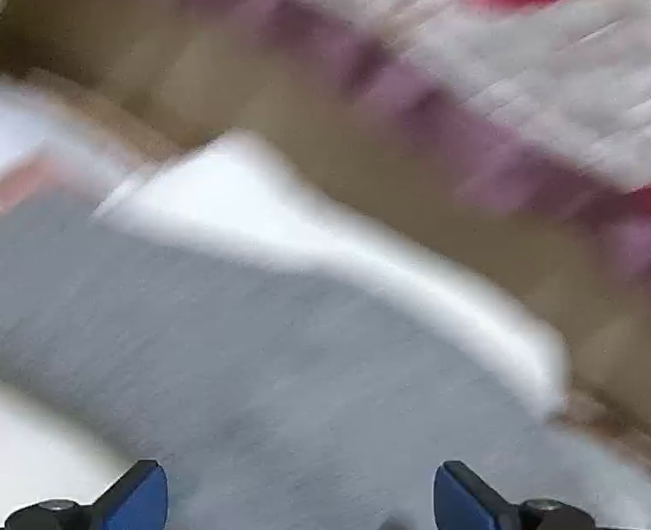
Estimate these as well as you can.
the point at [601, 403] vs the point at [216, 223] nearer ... The point at [216, 223].
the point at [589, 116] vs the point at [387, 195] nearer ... The point at [589, 116].
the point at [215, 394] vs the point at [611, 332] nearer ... The point at [215, 394].
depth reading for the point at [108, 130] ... 17.2in.
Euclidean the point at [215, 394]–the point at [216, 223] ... 3.3in.
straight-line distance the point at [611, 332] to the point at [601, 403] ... 2.2in.
